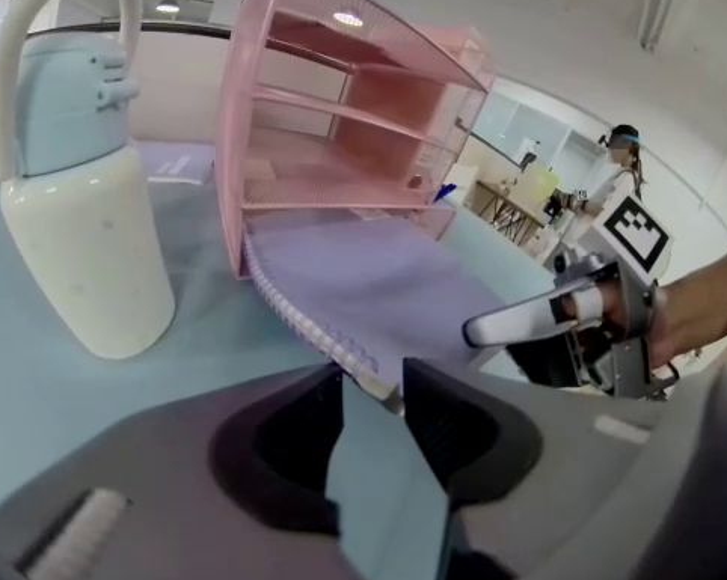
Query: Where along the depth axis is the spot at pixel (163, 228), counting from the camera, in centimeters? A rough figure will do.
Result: Somewhere near 20 cm.
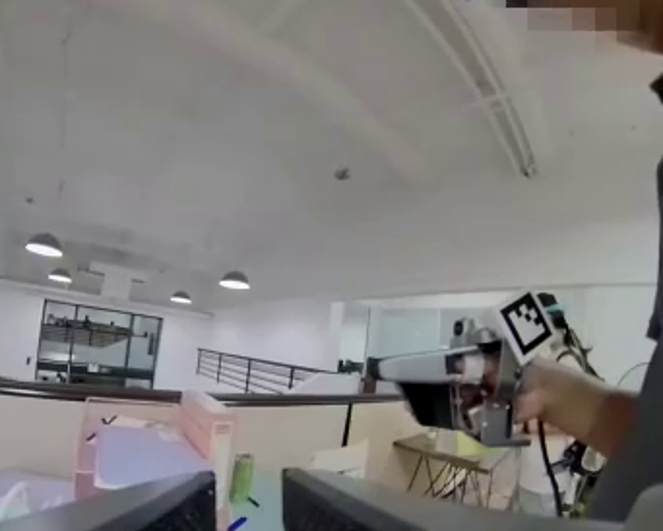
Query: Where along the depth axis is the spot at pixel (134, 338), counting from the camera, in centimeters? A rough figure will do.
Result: Somewhere near 568 cm.
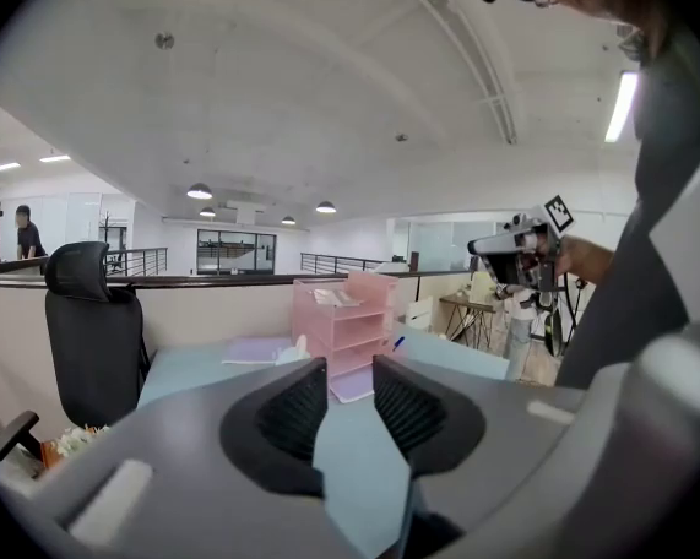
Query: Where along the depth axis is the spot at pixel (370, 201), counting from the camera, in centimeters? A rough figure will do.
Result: Somewhere near 473 cm.
